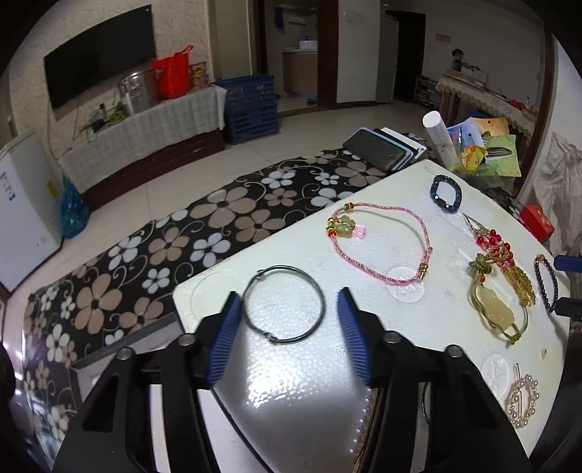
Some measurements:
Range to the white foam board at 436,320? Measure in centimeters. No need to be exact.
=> 11 cm.
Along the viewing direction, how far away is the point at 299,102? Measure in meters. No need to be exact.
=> Around 2.49 m.
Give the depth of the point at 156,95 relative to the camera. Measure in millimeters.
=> 1026 mm or so.
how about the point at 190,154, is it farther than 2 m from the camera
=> No.
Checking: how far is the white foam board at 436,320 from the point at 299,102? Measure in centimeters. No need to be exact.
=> My estimate is 300 cm.
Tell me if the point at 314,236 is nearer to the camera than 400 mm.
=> Yes.
